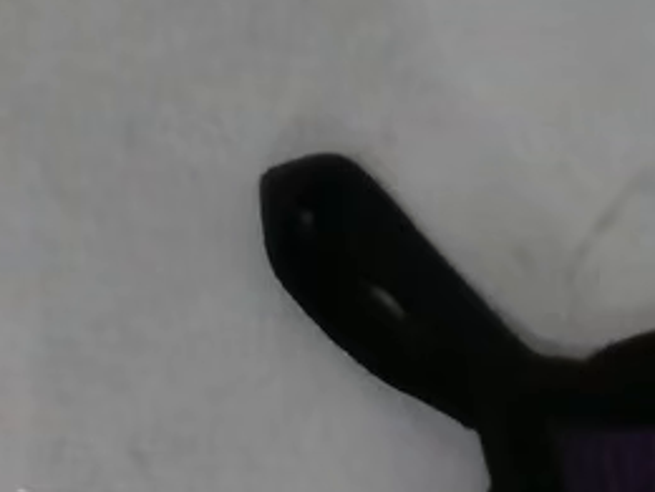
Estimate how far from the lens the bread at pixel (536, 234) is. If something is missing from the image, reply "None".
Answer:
None
How far does the spot at pixel (220, 304) lie from the point of view of this shot?
Answer:
Estimated at 7.7 in.
Find the table. Give the pixel, then the depth in inches. If something is missing from the image, reply "None".
Answer:
(3, 462), 7.6 in
How far is it from the spot at pixel (353, 442) over to the spot at pixel (172, 94)?
Answer:
approx 2.0 in
